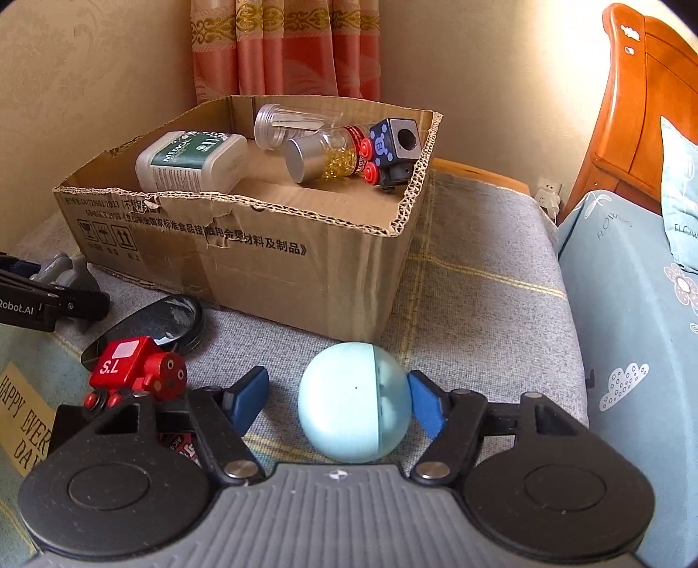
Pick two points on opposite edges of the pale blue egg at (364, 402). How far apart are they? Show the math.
Physical size ~ 4.4 cm
Endpoints: (297, 402), (411, 402)
Size in pixels = 411 - 297 = 114 px
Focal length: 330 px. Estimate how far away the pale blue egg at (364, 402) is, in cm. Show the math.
Depth = focal length * physical size / size in pixels = 330 * 4.4 / 114 = 12.7 cm
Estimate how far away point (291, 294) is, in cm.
15.6
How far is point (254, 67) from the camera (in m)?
0.413
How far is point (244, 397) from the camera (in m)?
0.106
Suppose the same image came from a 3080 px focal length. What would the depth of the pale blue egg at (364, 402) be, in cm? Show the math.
Depth = focal length * physical size / size in pixels = 3080 * 4.4 / 114 = 118.9 cm
